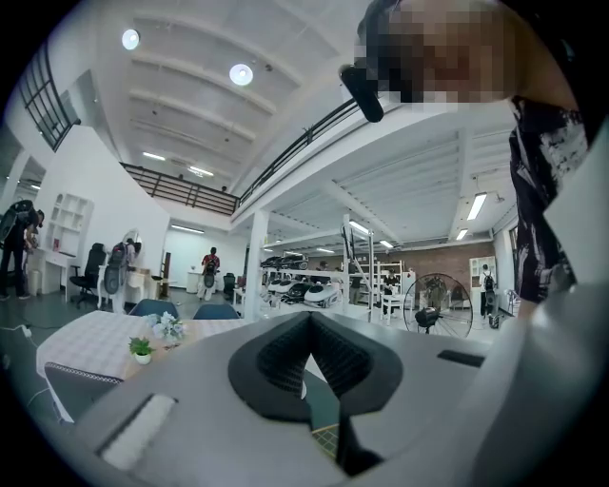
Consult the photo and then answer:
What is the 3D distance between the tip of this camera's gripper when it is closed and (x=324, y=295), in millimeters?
1645

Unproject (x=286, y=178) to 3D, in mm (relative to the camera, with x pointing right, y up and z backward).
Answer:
(-322, 1065, -2280)

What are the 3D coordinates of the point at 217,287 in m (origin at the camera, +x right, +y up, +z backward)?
(-3.544, -1.845, -5.072)

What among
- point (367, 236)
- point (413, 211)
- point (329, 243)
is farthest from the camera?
point (413, 211)

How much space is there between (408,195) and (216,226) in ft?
18.211

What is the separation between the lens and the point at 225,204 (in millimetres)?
4857

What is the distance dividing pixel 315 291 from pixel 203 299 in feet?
13.916

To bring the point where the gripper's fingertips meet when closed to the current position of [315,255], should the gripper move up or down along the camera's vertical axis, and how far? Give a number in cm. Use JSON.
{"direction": "down", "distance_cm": 49.8}

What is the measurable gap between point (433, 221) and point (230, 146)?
801.4 centimetres

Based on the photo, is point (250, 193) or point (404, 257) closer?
point (250, 193)

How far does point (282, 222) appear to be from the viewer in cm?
403.3

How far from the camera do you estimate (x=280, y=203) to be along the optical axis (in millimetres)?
2678

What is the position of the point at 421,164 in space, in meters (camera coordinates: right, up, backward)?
(1.689, 1.145, -1.625)

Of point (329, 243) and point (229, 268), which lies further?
point (229, 268)

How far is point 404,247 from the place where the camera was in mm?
5388

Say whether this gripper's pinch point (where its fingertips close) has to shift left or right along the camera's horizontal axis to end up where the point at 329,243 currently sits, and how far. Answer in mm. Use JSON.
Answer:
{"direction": "right", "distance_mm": 339}

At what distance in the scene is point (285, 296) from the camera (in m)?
1.858

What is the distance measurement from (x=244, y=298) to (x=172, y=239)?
3880mm

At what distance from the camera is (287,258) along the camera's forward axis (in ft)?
7.424

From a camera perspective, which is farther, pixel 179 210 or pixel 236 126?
pixel 236 126

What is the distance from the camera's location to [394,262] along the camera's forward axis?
5.701 meters

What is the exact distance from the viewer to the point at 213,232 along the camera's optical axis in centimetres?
525.2

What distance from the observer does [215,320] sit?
3.016ft

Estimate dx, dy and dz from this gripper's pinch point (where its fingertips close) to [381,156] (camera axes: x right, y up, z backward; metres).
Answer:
(0.853, 1.036, -1.291)

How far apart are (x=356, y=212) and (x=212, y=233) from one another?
17.632ft

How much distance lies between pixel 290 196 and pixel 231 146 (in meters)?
5.310

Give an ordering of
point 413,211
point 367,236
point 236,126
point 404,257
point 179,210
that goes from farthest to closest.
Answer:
point 404,257
point 236,126
point 179,210
point 413,211
point 367,236
